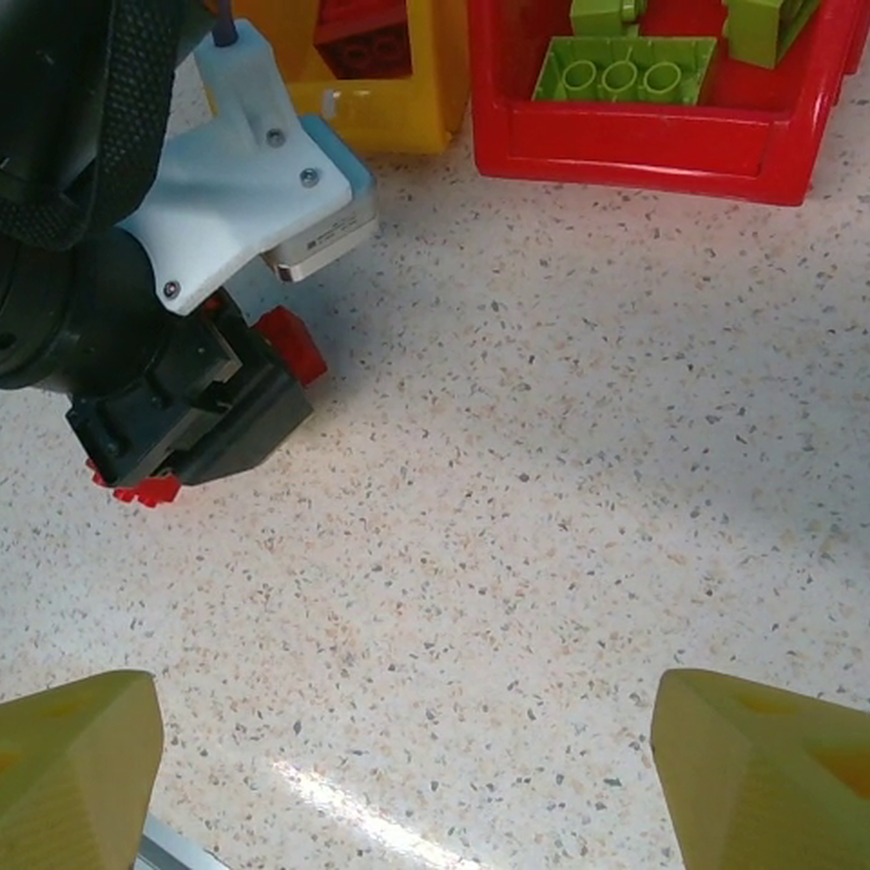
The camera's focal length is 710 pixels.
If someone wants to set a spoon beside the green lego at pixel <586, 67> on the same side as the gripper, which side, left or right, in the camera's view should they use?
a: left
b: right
a
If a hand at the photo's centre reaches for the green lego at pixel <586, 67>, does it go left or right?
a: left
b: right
b
